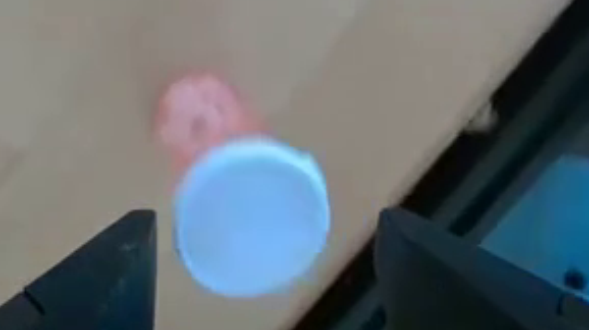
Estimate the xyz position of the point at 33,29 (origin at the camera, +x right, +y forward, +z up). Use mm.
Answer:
(-61, 147, 32)

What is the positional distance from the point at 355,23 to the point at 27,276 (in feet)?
0.364

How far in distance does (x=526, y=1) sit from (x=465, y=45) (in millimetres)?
20

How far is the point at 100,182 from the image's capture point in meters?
0.169

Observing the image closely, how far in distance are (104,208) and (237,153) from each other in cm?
7.8

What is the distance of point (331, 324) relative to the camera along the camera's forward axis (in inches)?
8.24

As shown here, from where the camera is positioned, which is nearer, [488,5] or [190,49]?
[190,49]

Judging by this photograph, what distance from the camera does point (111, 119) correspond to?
0.163 meters

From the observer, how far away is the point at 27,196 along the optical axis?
0.538 ft

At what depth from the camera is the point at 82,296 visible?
0.072 metres

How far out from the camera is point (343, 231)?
7.90 inches

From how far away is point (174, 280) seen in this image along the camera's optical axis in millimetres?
189

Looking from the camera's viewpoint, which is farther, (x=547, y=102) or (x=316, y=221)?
(x=547, y=102)

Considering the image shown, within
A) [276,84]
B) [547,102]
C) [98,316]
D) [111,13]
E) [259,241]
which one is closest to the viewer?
[98,316]

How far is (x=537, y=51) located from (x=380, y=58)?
1.93 inches

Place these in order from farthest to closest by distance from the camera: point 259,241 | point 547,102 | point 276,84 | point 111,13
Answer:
point 547,102, point 276,84, point 111,13, point 259,241

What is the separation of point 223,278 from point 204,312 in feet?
0.291

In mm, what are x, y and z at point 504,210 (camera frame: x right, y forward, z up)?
(61, 209, -13)

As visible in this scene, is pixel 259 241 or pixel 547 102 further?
pixel 547 102

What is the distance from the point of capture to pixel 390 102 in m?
0.187

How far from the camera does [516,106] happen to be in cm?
19.9

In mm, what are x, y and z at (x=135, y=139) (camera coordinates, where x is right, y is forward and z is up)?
(-41, 167, 7)

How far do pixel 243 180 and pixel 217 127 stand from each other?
0.195ft
